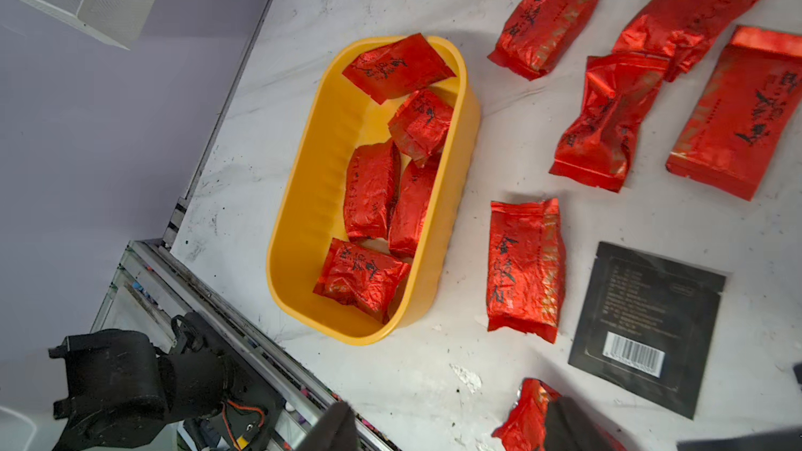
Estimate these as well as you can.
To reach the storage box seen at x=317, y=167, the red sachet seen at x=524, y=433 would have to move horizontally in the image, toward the left.
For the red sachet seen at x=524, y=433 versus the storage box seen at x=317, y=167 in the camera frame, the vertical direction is down.
